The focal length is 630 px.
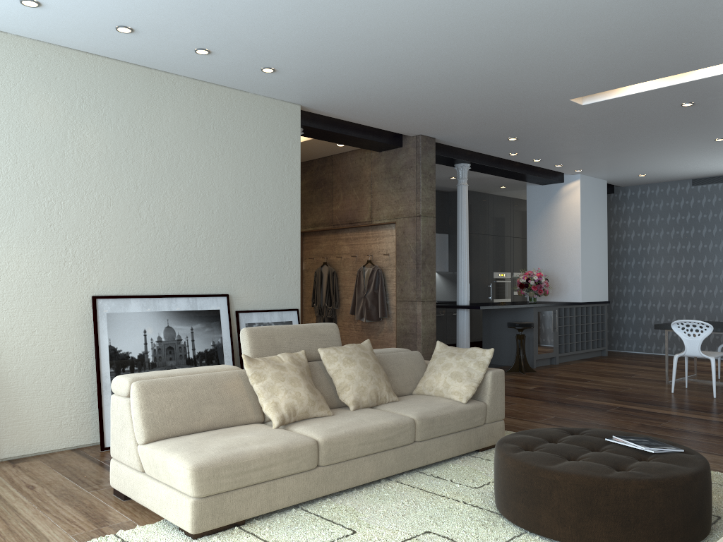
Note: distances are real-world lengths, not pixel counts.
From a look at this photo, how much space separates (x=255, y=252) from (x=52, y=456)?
2341mm

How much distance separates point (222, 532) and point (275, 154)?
3.78 metres

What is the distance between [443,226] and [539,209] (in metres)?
1.95

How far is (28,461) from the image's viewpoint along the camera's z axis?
170 inches

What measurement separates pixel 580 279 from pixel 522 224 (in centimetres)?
315

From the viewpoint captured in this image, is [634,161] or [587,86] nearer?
[587,86]

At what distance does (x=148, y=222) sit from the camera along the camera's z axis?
5094mm

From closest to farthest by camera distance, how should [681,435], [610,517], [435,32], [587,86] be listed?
[610,517], [435,32], [681,435], [587,86]

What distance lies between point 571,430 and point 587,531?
0.96 meters

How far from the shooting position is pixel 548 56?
4883 mm

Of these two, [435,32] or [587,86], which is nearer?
[435,32]

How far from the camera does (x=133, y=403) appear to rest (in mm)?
3394

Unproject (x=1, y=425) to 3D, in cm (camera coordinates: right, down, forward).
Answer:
(-249, 107, 434)

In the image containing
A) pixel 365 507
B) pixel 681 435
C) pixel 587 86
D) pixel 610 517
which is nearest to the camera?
pixel 610 517

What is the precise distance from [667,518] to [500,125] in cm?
501

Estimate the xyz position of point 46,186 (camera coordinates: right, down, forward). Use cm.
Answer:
(-230, -62, 457)

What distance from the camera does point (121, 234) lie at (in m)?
4.94

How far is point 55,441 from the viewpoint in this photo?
4578mm

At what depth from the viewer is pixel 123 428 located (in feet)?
11.5

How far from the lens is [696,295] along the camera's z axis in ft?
34.3

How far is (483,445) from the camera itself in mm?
4475

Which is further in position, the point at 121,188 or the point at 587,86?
the point at 587,86

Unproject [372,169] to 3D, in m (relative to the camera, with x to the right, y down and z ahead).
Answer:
(0.14, -1.29, 7.99)
